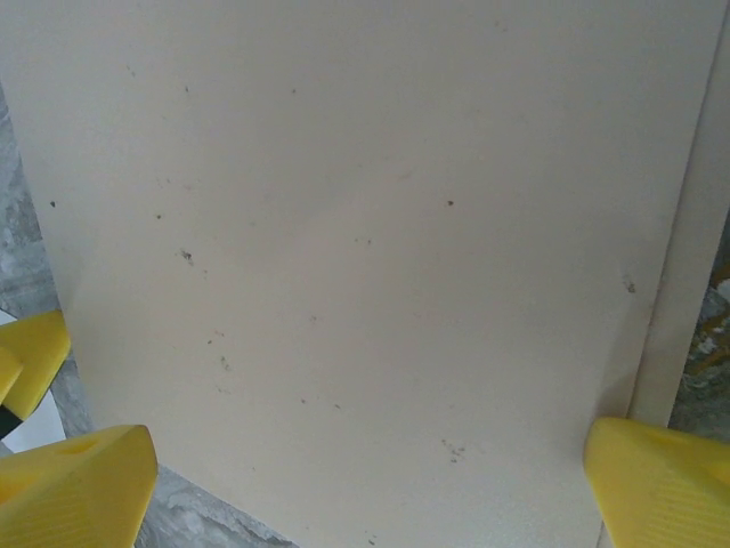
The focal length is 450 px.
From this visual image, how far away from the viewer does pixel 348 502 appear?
151 millimetres

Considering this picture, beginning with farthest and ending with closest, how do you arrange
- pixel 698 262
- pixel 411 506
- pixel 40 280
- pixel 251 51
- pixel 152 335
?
1. pixel 40 280
2. pixel 152 335
3. pixel 411 506
4. pixel 251 51
5. pixel 698 262

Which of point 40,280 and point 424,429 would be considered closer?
point 424,429

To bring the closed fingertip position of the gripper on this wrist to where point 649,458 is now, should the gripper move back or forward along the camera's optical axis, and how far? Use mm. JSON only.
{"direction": "back", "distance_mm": 19}

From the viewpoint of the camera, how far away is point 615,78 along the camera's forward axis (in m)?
0.075

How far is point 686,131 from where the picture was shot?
0.073 m

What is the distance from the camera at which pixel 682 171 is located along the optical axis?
0.246ft

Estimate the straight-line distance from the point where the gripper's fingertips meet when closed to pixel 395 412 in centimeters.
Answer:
3.3

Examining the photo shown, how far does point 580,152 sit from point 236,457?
0.166 meters

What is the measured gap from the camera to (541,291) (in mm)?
92

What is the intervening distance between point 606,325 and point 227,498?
17.6 centimetres

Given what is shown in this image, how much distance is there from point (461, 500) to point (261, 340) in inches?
3.08

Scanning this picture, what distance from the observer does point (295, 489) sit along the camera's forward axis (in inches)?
6.55

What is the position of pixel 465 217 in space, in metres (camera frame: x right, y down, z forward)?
(0.021, -0.012, 0.095)

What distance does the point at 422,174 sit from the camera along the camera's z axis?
98 millimetres

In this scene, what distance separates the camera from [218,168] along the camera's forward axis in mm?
134

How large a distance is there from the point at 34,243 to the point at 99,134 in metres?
0.160

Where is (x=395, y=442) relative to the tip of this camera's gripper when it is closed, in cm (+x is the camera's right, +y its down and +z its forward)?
(0.7, 1.3, 3.6)

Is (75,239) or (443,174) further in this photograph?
(75,239)

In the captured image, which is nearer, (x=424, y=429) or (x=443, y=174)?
(x=443, y=174)

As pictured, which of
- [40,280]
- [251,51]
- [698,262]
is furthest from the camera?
[40,280]

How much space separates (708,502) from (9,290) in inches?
16.50

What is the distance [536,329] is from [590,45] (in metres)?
0.054

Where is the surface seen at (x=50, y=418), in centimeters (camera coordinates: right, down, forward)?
(-26.7, 12.2, 37.3)

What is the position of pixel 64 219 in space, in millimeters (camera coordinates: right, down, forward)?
(-128, -23, 187)

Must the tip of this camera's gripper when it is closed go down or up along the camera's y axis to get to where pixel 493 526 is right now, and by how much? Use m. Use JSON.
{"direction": "down", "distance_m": 0.032}

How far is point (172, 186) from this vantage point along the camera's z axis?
14.9 cm
